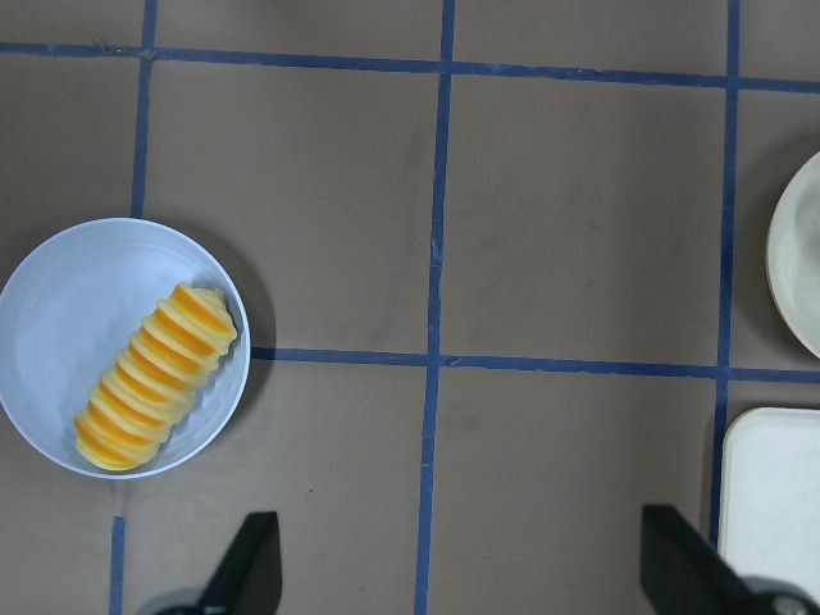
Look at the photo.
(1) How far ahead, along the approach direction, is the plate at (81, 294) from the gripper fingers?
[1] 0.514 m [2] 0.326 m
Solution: 2
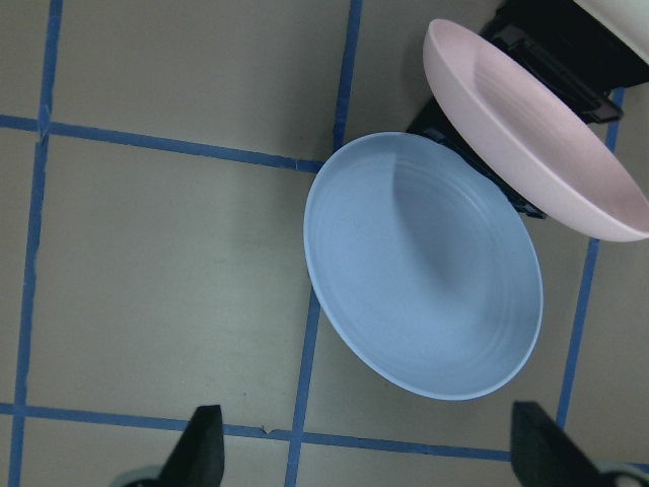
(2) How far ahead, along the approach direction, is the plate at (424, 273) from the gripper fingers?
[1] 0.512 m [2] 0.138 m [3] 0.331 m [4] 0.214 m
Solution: 4
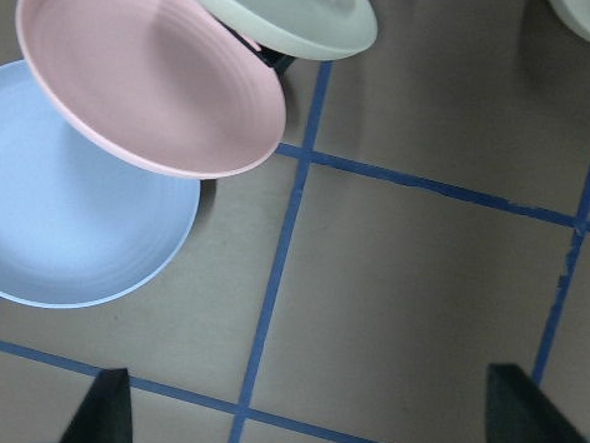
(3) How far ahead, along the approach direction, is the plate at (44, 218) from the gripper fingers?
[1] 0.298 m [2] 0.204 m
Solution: 1
